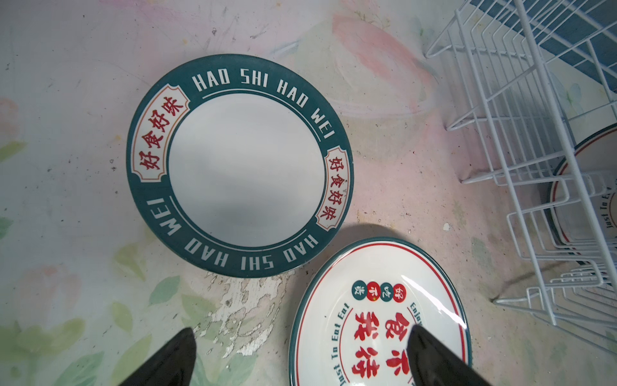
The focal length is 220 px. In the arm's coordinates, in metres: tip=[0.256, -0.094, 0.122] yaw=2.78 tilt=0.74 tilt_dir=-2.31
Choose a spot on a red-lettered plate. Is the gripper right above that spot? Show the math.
Red-lettered plate: pixel (377, 301)
Going straight down, the gripper lands at: (258, 296)
Error right in the picture: about 0.123 m
Error up in the picture: about -0.010 m
Picture right, in the arm's axes = (cos(yaw), sin(yaw)) = (cos(2.78), sin(2.78)) = (-0.935, 0.354)
Picture up, in the arm's axes = (-sin(yaw), cos(yaw)) = (-0.354, -0.935)
Move = error right * picture right + error up * picture up = 0.123 * (-0.935, 0.354) + (-0.010) * (-0.354, -0.935) = (-0.111, 0.053) m
New position = tip + move = (0.256, -0.094) + (-0.111, 0.053) = (0.145, -0.041) m
Length of the move = sqrt((-0.111)^2 + 0.053^2) = 0.123 m
Lined up (within 0.02 m)? 0.123 >= 0.02, so no
